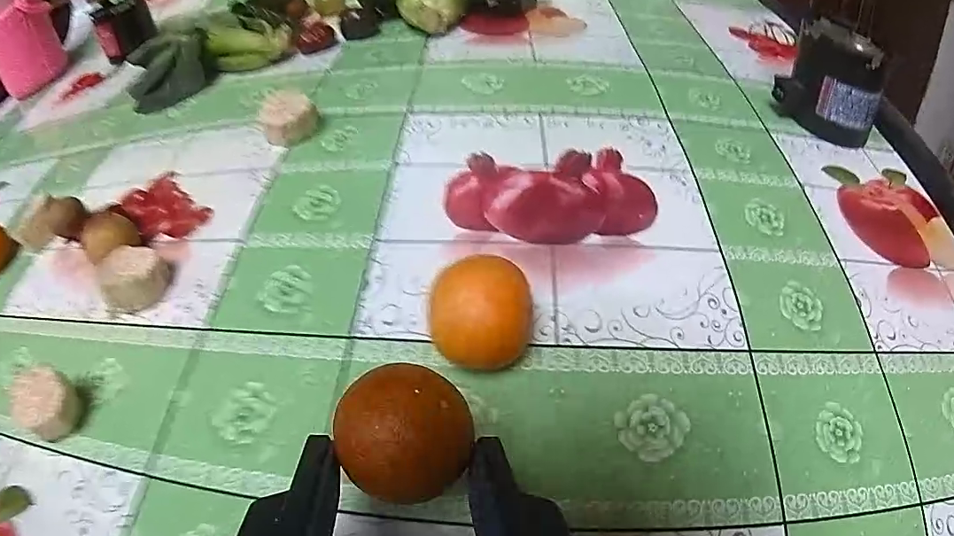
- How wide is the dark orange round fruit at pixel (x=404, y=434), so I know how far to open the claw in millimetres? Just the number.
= 31
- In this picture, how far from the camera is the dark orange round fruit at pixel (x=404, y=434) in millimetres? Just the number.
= 107
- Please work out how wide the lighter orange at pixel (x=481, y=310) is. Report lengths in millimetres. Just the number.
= 31
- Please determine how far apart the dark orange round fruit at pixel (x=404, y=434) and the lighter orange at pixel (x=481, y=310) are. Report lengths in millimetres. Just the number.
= 53
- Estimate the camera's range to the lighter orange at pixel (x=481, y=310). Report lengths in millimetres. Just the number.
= 149
